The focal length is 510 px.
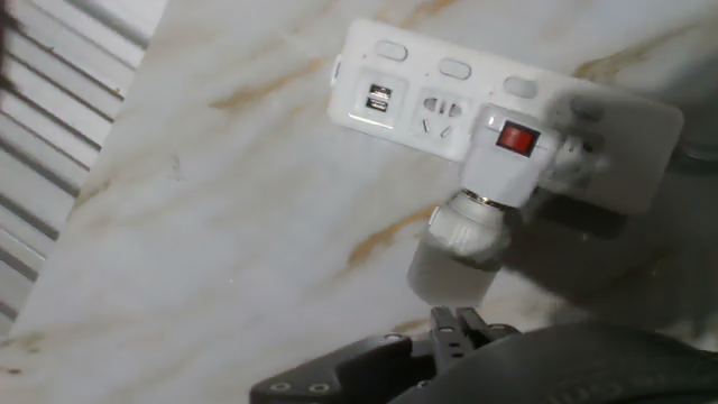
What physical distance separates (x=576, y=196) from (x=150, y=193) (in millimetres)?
316

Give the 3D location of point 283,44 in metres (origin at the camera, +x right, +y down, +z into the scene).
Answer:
(-0.060, -0.116, 0.368)

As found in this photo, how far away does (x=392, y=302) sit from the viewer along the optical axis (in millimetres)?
390

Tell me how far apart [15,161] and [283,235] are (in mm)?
236

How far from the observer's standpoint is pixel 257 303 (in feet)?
1.340

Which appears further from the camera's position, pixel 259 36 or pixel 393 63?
pixel 259 36

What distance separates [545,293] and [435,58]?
185 millimetres

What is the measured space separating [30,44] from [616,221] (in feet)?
1.515

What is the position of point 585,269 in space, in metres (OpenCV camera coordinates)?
(0.156, 0.047, 0.362)

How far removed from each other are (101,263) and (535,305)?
0.350 m

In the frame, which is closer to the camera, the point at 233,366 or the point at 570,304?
the point at 570,304

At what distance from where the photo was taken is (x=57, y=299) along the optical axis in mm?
438

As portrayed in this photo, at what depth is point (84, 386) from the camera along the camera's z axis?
44.8 centimetres

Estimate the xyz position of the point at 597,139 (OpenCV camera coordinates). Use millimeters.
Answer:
(143, -40, 315)

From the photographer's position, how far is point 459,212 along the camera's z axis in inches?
11.25

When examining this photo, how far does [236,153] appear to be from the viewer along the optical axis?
0.389 metres

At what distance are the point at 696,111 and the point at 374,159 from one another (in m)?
0.215

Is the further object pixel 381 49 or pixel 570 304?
pixel 570 304

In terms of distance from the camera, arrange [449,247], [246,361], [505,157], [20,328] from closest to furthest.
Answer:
[505,157]
[449,247]
[246,361]
[20,328]

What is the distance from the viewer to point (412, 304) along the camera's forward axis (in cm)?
38.8

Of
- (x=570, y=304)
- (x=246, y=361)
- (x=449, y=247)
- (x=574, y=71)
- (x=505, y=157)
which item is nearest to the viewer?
(x=505, y=157)

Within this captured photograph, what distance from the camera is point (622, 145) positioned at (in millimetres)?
314

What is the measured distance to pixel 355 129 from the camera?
339mm
